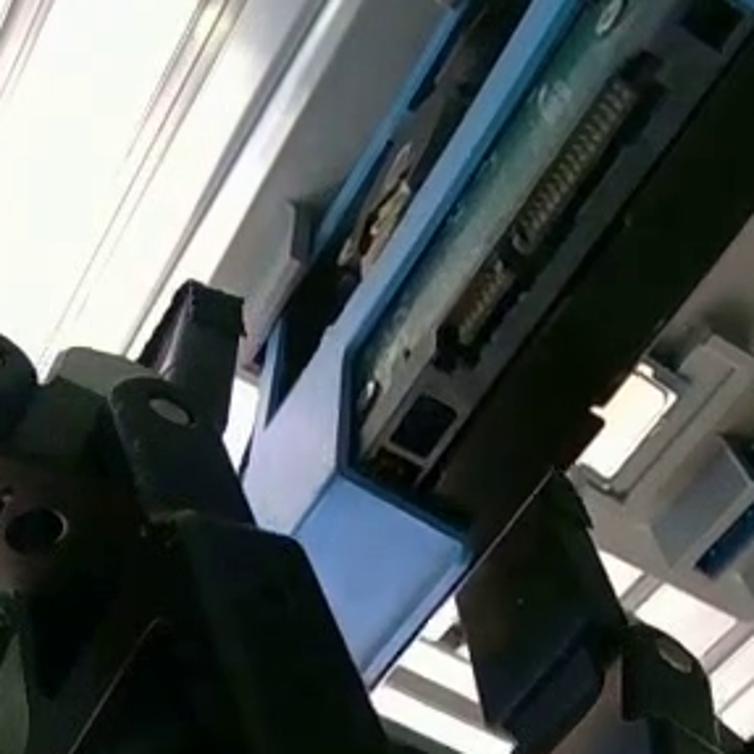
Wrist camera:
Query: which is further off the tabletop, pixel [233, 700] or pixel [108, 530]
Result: pixel [233, 700]
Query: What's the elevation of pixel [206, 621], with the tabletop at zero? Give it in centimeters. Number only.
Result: 20.8
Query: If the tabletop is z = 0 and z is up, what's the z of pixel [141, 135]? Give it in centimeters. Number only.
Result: 0.0
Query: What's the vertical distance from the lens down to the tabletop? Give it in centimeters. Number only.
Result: 27.3
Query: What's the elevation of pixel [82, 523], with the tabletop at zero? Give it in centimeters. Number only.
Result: 18.7
